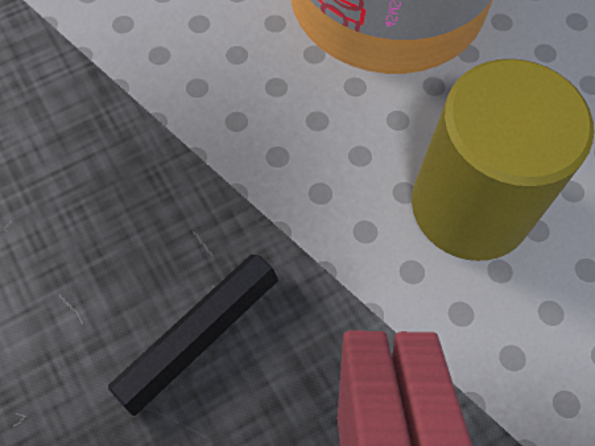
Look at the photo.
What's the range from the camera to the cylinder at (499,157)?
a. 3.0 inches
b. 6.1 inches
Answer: b
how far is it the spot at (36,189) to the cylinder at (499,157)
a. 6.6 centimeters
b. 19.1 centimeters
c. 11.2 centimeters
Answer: c
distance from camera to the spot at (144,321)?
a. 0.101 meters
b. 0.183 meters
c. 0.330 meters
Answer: b
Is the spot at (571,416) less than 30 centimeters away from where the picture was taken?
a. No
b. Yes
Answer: b
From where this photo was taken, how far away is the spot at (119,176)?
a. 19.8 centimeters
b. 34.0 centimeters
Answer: a
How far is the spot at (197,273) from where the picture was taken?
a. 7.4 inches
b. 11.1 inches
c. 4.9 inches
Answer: a
